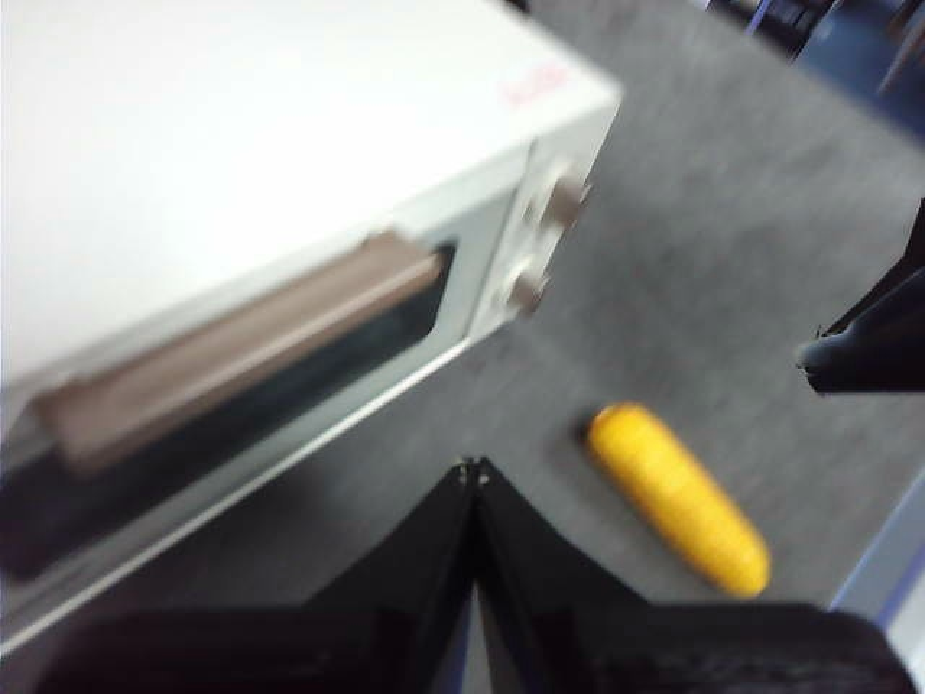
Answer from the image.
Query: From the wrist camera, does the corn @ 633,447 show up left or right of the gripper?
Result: Right, judging by the image.
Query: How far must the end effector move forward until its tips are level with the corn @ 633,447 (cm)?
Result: Estimated 25.1cm.
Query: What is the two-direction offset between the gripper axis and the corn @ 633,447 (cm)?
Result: It's 9.7cm right and 12.7cm down.
